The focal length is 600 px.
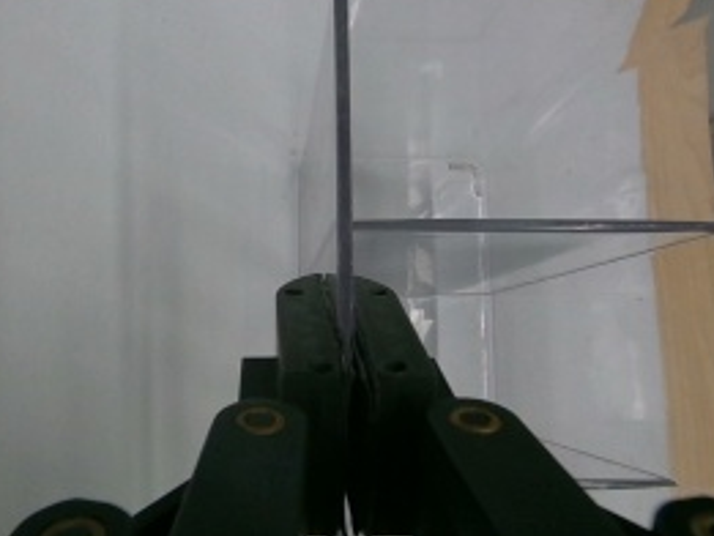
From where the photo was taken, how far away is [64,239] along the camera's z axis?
0.15 metres

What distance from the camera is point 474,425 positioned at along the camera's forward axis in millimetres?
72

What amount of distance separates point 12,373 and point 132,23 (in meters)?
0.10

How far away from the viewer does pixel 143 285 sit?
6.19 inches

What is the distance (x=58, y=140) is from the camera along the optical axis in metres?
0.15

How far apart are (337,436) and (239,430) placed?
0.66 inches

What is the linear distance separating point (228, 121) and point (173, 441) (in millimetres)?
95

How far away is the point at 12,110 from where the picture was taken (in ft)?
0.47

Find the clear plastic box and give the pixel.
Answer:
[523, 233]

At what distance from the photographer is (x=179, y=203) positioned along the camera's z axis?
16.6cm

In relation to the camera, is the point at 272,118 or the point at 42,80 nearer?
the point at 42,80

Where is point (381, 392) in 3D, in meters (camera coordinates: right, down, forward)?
(0.003, 0.016, 0.077)

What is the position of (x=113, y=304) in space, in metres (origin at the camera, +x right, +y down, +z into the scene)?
(-0.065, 0.010, 0.152)

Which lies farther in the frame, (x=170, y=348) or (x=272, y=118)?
(x=272, y=118)

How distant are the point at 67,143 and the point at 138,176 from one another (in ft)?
0.07

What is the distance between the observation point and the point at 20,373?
137mm

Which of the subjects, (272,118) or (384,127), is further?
(384,127)

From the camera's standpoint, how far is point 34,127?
5.78 inches
